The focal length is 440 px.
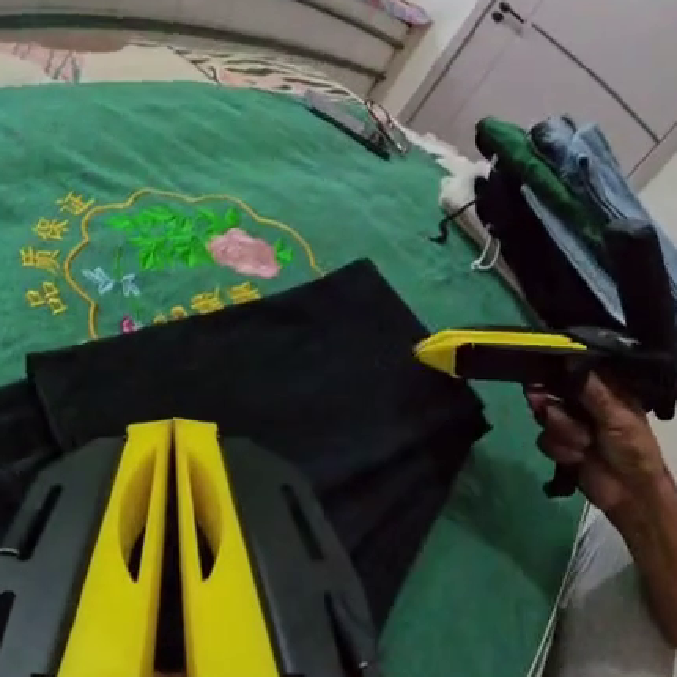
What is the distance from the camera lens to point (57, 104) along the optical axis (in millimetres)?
373

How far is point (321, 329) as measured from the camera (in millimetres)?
360

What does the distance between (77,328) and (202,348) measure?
82 mm

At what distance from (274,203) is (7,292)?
0.295 m

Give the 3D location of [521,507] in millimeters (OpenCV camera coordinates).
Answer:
(191, 153, 417)

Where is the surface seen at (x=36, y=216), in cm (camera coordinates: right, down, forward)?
(-21.9, -10.6, 28.4)

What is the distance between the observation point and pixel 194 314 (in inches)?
12.18

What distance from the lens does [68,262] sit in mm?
272

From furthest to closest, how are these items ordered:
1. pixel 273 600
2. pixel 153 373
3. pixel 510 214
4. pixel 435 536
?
1. pixel 510 214
2. pixel 435 536
3. pixel 153 373
4. pixel 273 600

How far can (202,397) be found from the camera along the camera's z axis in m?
0.254

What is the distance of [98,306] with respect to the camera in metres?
0.266

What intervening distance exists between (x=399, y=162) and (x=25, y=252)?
2.361 ft

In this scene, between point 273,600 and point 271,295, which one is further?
point 271,295

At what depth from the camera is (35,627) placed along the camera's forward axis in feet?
0.159

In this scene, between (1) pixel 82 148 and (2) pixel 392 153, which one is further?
(2) pixel 392 153

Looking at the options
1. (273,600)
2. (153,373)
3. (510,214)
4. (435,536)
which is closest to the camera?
(273,600)

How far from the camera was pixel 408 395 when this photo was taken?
0.371 m

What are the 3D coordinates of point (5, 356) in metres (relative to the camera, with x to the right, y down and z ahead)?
(-0.185, 0.003, 0.202)

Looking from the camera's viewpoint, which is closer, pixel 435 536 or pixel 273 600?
pixel 273 600

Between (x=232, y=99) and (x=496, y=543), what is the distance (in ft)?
2.038

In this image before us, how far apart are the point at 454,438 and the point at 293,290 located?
18.5 centimetres

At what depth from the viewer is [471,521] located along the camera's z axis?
1.176 feet

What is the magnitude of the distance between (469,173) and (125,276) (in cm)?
77.1
